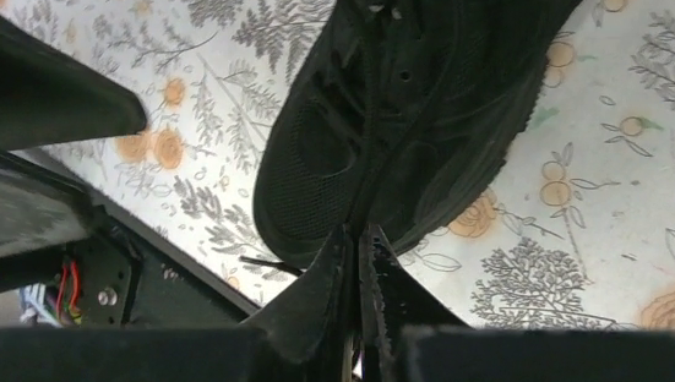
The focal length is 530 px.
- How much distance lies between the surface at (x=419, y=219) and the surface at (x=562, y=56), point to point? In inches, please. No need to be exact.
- 4 inches
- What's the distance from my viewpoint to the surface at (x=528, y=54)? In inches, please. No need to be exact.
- 7 inches
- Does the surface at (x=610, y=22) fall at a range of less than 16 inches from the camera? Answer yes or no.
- yes
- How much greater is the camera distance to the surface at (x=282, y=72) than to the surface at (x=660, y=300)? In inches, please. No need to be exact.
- 4 inches
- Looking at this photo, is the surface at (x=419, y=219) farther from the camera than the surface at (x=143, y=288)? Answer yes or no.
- no
